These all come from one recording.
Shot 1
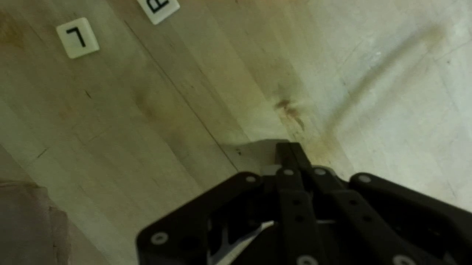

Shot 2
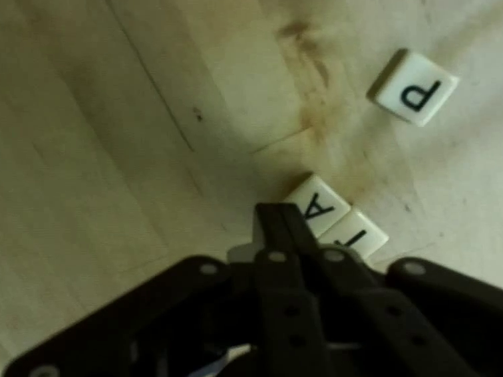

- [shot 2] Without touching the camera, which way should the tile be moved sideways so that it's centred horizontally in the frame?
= left
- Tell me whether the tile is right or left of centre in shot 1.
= left
